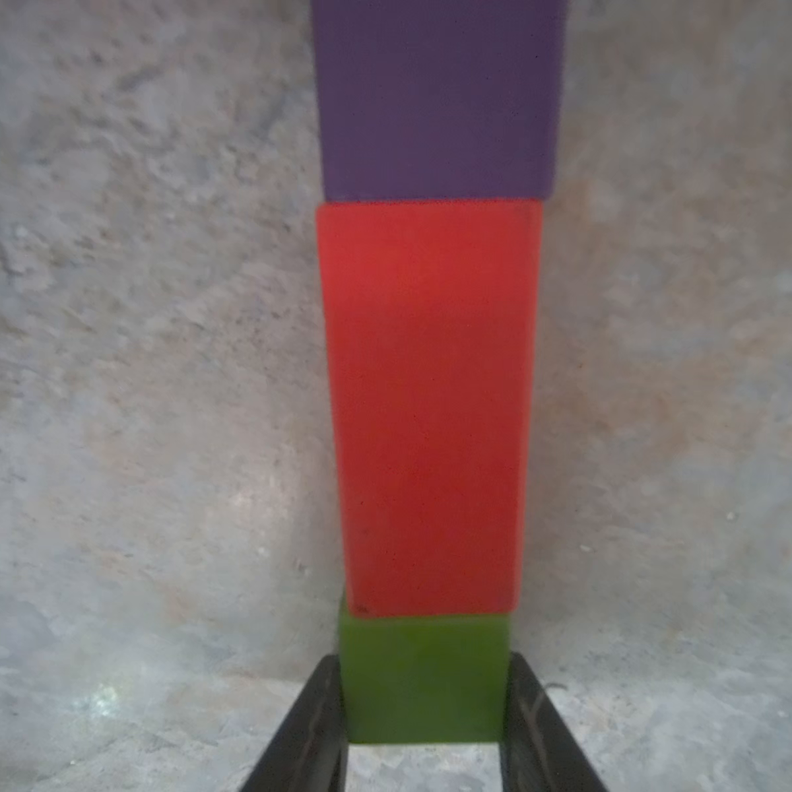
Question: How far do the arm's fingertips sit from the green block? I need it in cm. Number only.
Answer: 1.7

